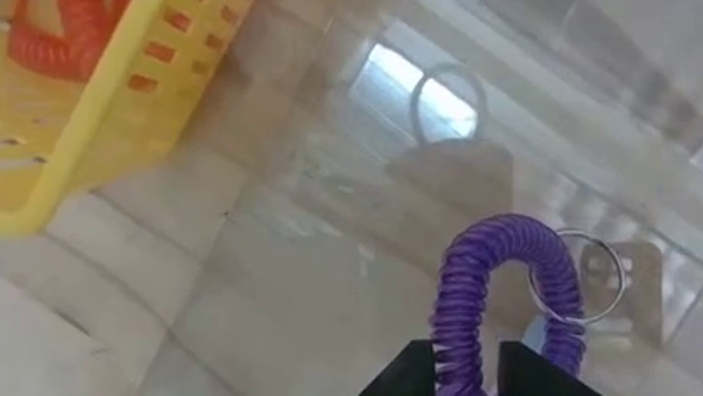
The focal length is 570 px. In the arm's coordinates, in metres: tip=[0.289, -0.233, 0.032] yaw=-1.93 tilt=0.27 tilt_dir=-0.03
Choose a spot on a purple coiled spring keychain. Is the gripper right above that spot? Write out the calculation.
Purple coiled spring keychain: at (508, 236)
Spot straight below the gripper: (470, 358)
Error right in the image ~ 0.009 m
Error up in the image ~ 0.022 m
Image right, in the arm's axes = (cos(yaw), sin(yaw)) = (cos(-1.93), sin(-1.93)) = (-0.352, -0.936)
Image up, in the arm's axes = (-sin(yaw), cos(yaw)) = (0.936, -0.352)
Move = error right * image right + error up * image up = 0.009 * (-0.352, -0.936) + 0.022 * (0.936, -0.352) = (0.017, -0.016) m
Target = tip + move = (0.289, -0.233) + (0.017, -0.016) = (0.306, -0.249) m
Length of the move = sqrt(0.017**2 + (-0.016)**2) = 0.023 m
Lined up (within 0.02 m)? 0.023 >= 0.02, so no
